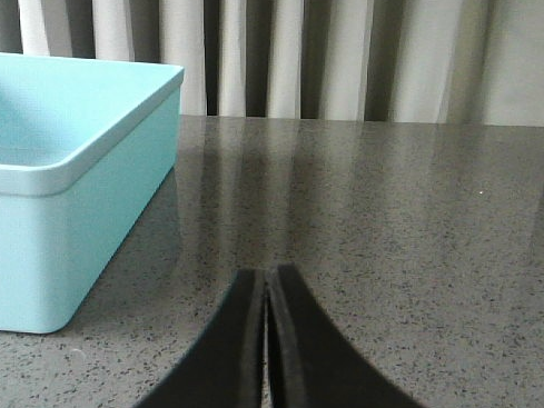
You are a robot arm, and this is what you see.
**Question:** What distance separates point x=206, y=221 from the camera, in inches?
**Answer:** 18.2in.

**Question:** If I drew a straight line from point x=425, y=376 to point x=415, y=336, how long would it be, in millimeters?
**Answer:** 34mm.

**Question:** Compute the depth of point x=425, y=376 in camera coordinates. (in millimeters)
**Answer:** 302mm.

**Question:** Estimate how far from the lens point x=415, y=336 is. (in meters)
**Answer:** 0.333m.

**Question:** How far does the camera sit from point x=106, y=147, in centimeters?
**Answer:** 34.5cm.

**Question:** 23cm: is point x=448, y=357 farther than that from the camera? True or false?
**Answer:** True.

